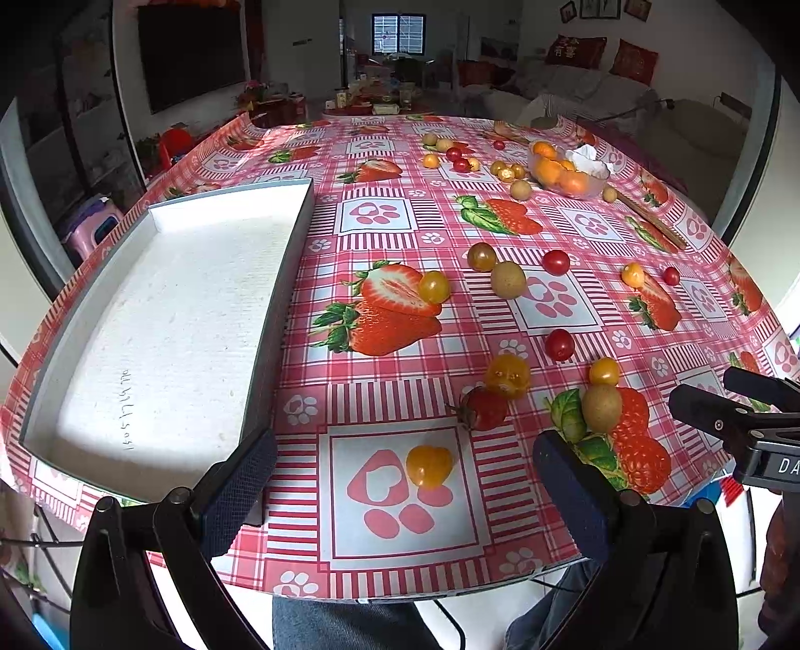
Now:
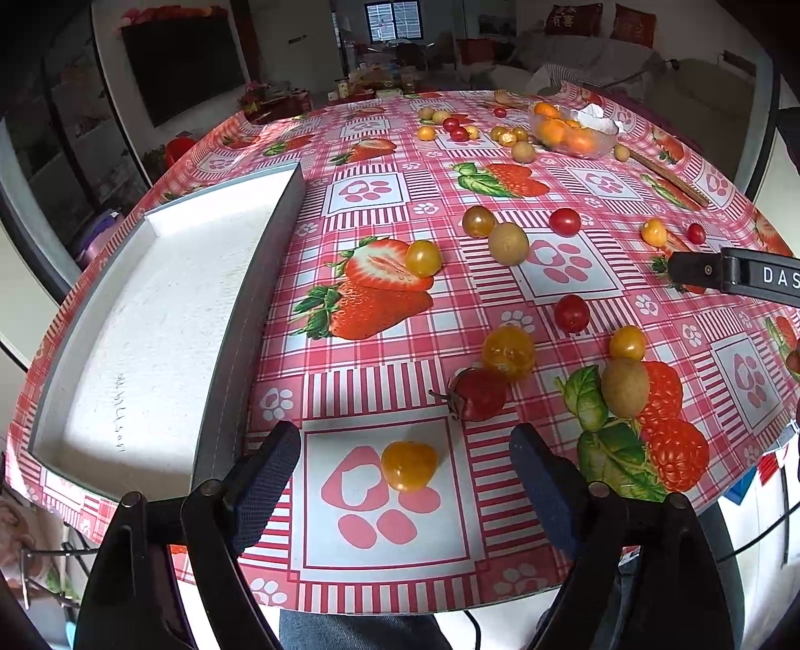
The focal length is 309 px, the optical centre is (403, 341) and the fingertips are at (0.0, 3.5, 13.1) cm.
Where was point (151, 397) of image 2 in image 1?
[162, 397]
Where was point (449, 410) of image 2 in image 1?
[458, 420]
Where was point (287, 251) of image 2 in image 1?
[301, 265]
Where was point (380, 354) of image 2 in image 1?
[397, 370]
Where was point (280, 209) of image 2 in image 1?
[299, 224]
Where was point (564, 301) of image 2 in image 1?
[553, 334]
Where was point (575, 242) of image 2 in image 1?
[563, 281]
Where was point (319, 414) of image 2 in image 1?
[343, 420]
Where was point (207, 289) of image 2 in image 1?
[218, 294]
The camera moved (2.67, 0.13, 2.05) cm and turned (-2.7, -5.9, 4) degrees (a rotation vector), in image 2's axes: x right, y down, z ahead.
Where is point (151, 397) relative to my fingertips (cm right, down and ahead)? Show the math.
Same point in image 1: (162, 397)
Lens distortion: too large to triangulate
Depth ≈ 14.2 cm
Right of the camera ≈ -15.6 cm
Down from the camera ≈ 3.5 cm
Offset = (right, down, depth) − fingertips = (-15.6, 3.5, 14.2) − (0.0, 3.5, 13.1) = (-15.6, 0.0, 1.1) cm
Between the fingers? no
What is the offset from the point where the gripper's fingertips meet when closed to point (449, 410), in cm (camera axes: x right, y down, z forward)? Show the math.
Same point in image 1: (458, 420)
Lens distortion: small
Without the rotation = (458, 420) rotated by (2.7, 5.9, -4) degrees = (496, 401)
Disparity in x = 496 − 449 = 47 px
Pixels from centre = 496 − 403 = 93 px
Depth = (focal length × move right − pixels from centre × move ahead) ÷ disparity = (309 × 2.67 − 93 × 2.05) ÷ 47 = (825.03 − 190.65) ÷ 47 = 634.38 ÷ 47 = 13.5 cm
Right of the camera = (x − centre x) × depth ÷ focal length = (449 − 403) × 13.5 ÷ 309 = 2.0 cm
Down from the camera = (y − centre y) × depth ÷ focal length = (410 − 341) × 13.5 ÷ 309 = 3.0 cm
Offset = (right, down, depth) − fingertips = (2.0, 3.0, 13.5) − (0.0, 3.5, 13.1) = (2.0, -0.5, 0.4) cm
Between the fingers? maybe
